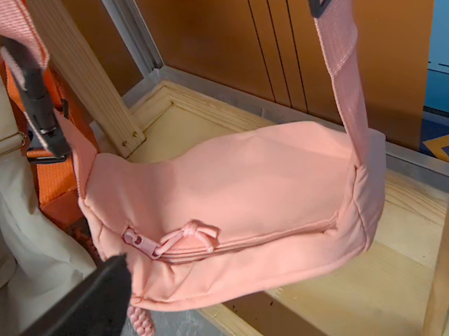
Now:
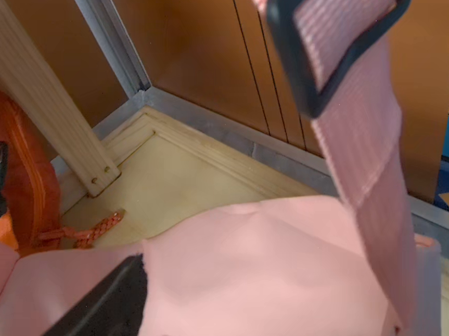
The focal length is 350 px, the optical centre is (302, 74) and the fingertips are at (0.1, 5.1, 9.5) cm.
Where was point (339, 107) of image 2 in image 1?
[327, 17]
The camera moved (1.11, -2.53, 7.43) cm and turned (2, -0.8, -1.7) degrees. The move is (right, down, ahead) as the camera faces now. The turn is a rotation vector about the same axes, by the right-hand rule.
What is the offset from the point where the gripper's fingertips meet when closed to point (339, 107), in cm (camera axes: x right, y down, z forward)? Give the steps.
Same point in image 1: (327, 17)
Lens distortion: small, but non-square pixels can throw off triangulation
Depth by eye ≈ 7.9 cm
Right of the camera = (x − centre x) × depth / focal length = (339 − 302) × 7.9 / 350 = 0.8 cm
Down from the camera = (y − centre y) × depth / focal length = (107 − 74) × 7.9 / 350 = 0.7 cm
Offset = (right, down, depth) − fingertips = (0.8, 0.7, 7.9) − (0.1, 5.1, 9.5) = (0.7, -4.4, -1.6) cm
Between the fingers? no
